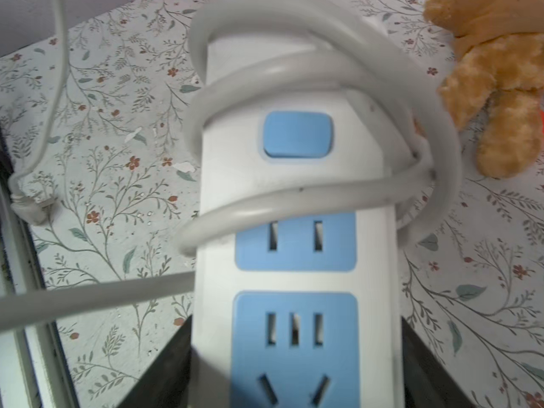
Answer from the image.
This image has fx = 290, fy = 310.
1. How wide is the blue button where the fingers would close on it?
0.012 m
2. How long would the blue button be if I held it up to a ruler?
0.019 m
3. The power strip at (x=297, y=329) — depth?
0.072 m
4. please estimate depth for the blue button
0.078 m
